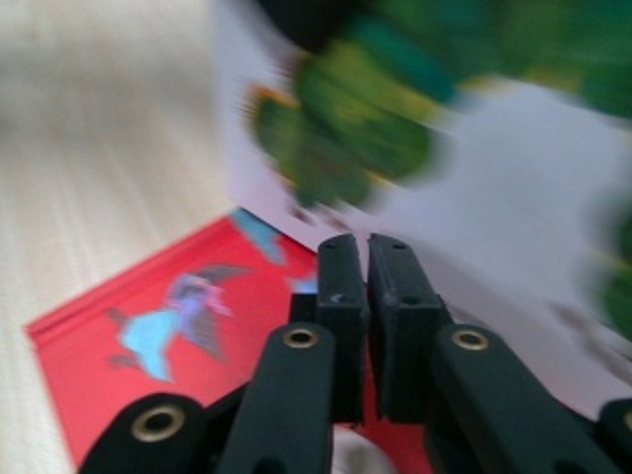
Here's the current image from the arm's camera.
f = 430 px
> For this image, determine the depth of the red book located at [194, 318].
Approx. 12.7 centimeters.
